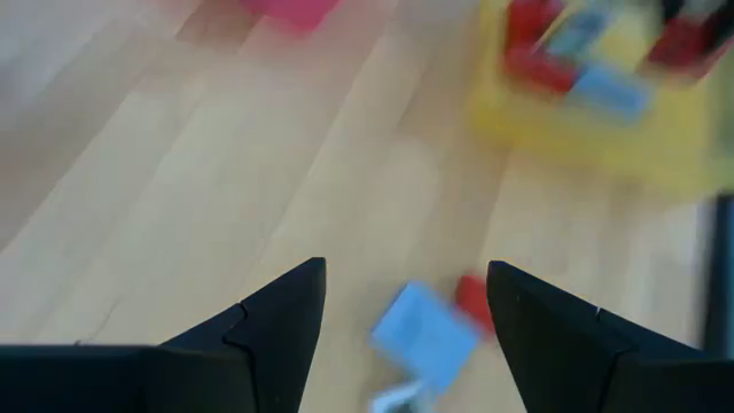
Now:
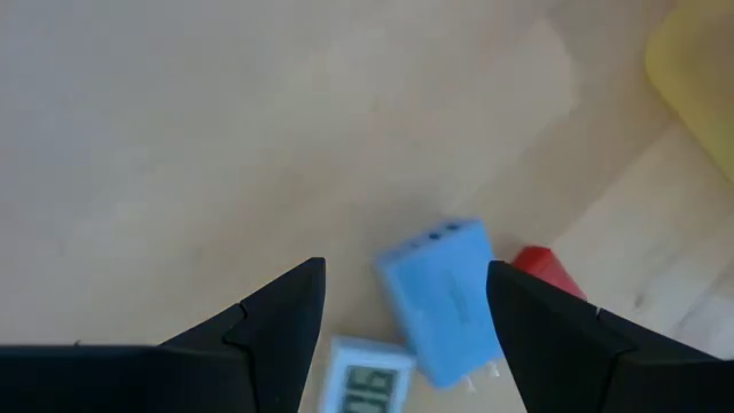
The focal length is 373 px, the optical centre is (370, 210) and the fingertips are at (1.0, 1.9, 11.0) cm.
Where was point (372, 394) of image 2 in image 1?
out of view
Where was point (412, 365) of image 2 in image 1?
[423, 386]
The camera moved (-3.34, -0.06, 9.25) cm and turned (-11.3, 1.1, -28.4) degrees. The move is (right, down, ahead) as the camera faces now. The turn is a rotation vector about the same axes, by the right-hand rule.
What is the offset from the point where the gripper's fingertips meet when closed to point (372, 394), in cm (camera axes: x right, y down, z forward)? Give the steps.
Match in image 1: out of view, so can't triangulate
Estimated depth ≈ 15.4 cm
Right of the camera = (x - centre x) · depth / focal length = (372 - 370) · 15.4 / 373 = 0.1 cm
Down from the camera = (y - centre y) · depth / focal length = (394 - 210) · 15.4 / 373 = 7.6 cm
From the fingertips = (right, down, depth) - fingertips = (0.1, 7.6, 15.4) - (1.0, 1.9, 11.0) = (-0.9, 5.7, 4.4) cm
Between the fingers? no
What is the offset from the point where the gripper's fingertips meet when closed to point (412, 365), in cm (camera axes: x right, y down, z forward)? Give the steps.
Match in image 1: (423, 386)
Lens distortion: small
Without the rotation = (423, 386) rotated by (11.3, -1.1, 28.4) degrees = (346, 307)
Disparity in x = 346 - 412 = -66 px
Pixels from centre = 346 - 370 = -24 px
Depth = (focal length · move right - pixels from centre · move ahead) / disparity = (373 · (-3.34) - (-24) · 9.25) / (-66) = (-1245.82 - (-222)) / (-66) = -1023.82 / (-66) = 15.5 cm
Right of the camera = (x - centre x) · depth / focal length = (412 - 370) · 15.5 / 373 = 1.7 cm
Down from the camera = (y - centre y) · depth / focal length = (365 - 210) · 15.5 / 373 = 6.4 cm
From the fingertips = (right, down, depth) - fingertips = (1.7, 6.4, 15.5) - (1.0, 1.9, 11.0) = (0.7, 4.5, 4.5) cm
Between the fingers? no
